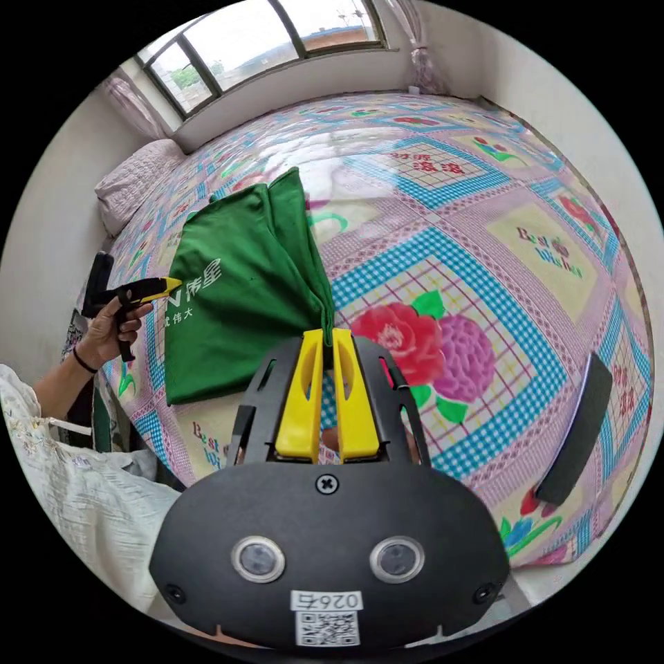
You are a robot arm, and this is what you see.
Operator: Depth to the spot at pixel 376,232, please.
A) 28.1 centimetres
B) 53.6 centimetres
C) 102.5 centimetres
Robot: A
Operator: Depth to the spot at pixel 250,340, please.
A) 14.5 centimetres
B) 26.3 centimetres
Robot: B
Operator: Depth to the spot at pixel 476,447, please.
A) 24.4 centimetres
B) 36.9 centimetres
C) 10.7 centimetres
D) 16.2 centimetres
Robot: D
